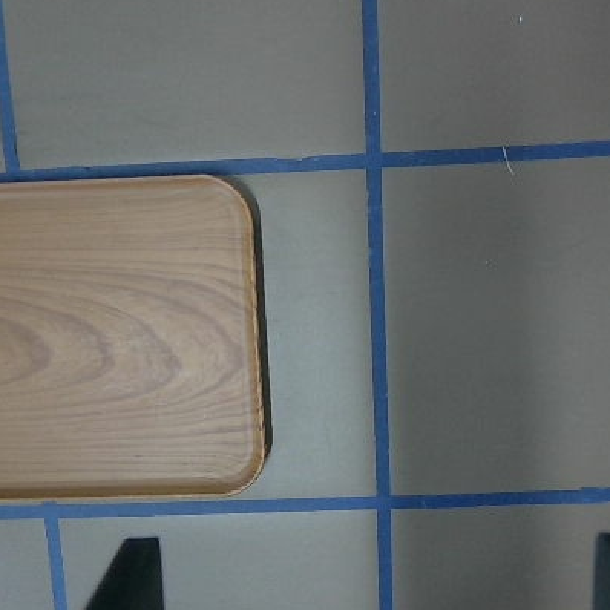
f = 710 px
Looking at the gripper, is the tray at (39, 334) off to its left or its right?
Left.
Depth reading at the tray at (39, 334)?
0.498 m.
